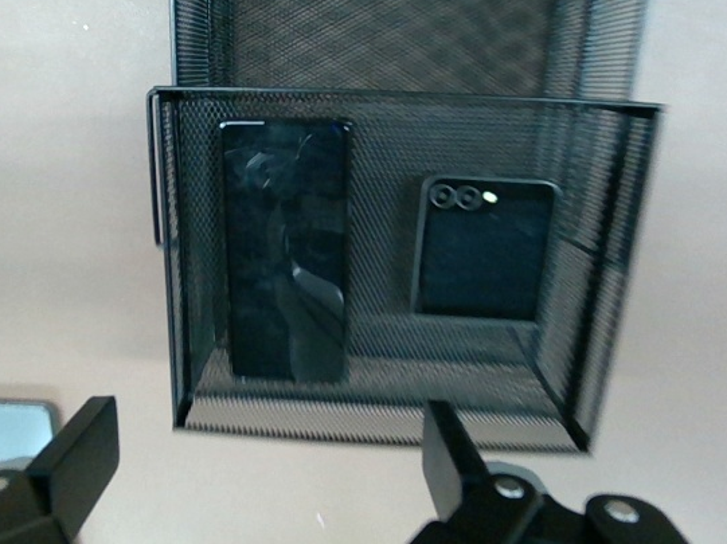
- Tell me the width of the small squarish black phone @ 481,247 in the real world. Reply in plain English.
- From the image, the width of the small squarish black phone @ 481,247 is estimated at 7.0 centimetres.
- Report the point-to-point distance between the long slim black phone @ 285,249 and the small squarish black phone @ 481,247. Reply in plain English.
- The small squarish black phone @ 481,247 lies at a distance from the long slim black phone @ 285,249 of about 10.7 centimetres.
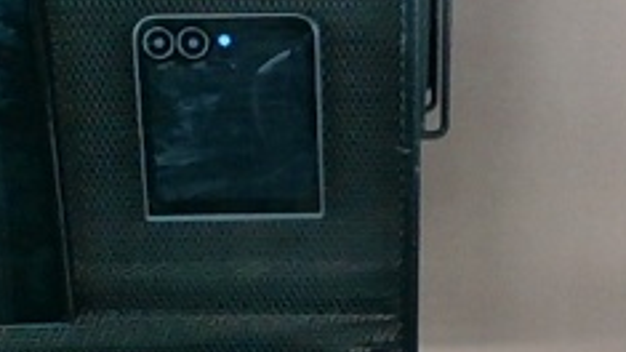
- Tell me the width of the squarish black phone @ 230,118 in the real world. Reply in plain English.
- From the image, the width of the squarish black phone @ 230,118 is estimated at 6.9 centimetres.
